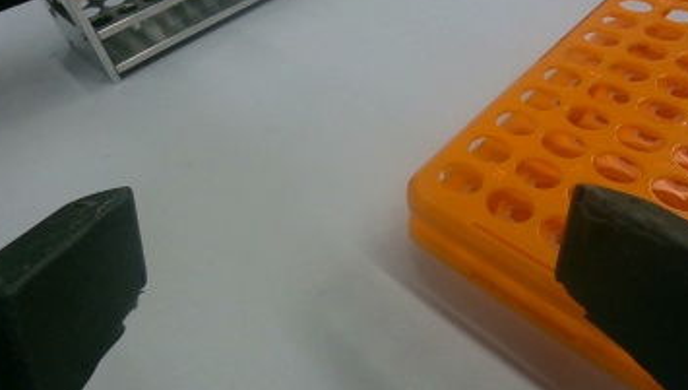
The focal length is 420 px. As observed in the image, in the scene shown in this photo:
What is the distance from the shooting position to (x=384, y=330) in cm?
18.9

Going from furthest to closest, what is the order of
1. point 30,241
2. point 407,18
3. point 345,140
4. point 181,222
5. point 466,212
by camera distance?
1. point 407,18
2. point 345,140
3. point 181,222
4. point 466,212
5. point 30,241

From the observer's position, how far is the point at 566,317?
155 millimetres

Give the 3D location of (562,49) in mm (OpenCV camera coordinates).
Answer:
(118, -79, 235)

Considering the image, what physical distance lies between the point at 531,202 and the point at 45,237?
0.160 metres

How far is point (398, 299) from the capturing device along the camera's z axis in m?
0.199

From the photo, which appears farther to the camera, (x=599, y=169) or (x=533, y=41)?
(x=533, y=41)

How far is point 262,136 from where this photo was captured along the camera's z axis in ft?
0.929

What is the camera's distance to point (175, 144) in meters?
0.284

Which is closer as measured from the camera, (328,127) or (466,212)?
(466,212)

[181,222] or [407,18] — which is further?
[407,18]

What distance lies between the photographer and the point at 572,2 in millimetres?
362

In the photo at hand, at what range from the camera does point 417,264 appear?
8.29 inches

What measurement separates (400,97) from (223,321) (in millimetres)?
189

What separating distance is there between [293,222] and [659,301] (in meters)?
0.183

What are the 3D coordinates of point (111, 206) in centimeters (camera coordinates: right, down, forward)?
(-4.3, 0.2, 7.5)

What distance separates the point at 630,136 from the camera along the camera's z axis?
19.0 centimetres

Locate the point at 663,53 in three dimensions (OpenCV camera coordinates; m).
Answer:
(0.164, -0.073, 0.227)

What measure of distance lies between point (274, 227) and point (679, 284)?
18.9 centimetres

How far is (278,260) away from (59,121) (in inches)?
9.02

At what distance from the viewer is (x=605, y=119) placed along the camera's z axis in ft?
0.649

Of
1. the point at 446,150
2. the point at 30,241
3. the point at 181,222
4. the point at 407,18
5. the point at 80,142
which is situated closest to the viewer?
the point at 30,241

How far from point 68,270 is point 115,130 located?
27.4 centimetres
